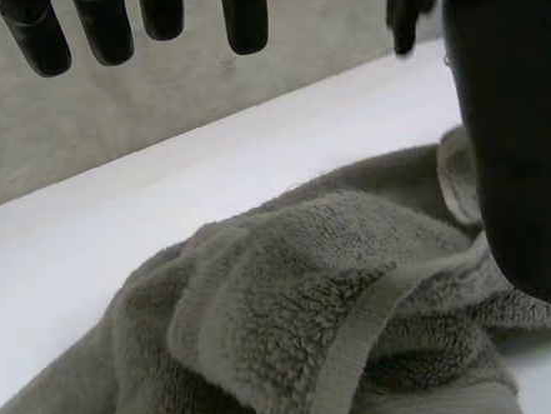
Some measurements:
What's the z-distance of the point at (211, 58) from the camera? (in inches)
The camera is 28.7 in from the point at (211, 58).
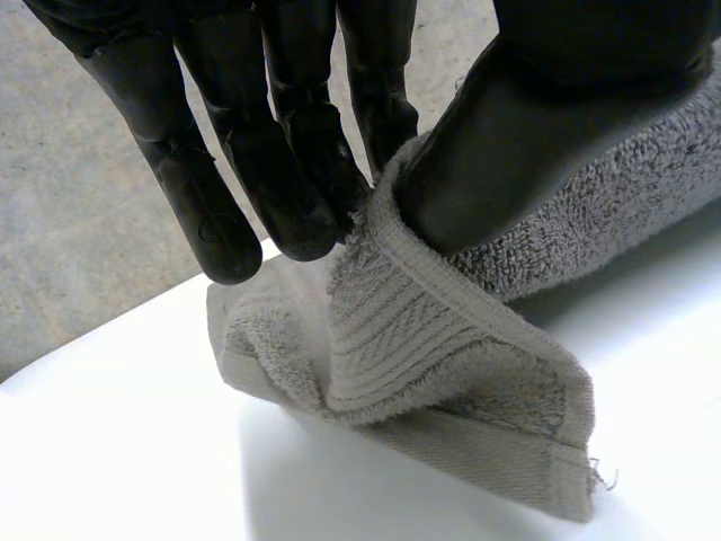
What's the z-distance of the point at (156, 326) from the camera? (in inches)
The camera is 18.0 in from the point at (156, 326).
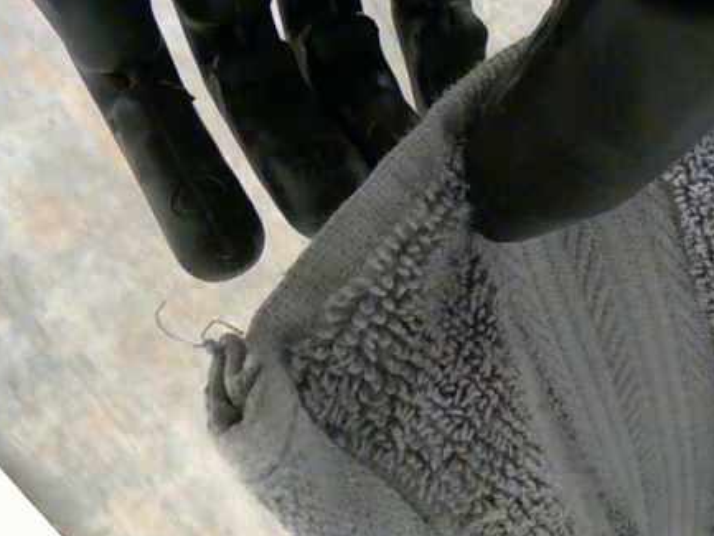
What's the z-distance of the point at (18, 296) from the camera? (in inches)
The camera is 24.8 in from the point at (18, 296).
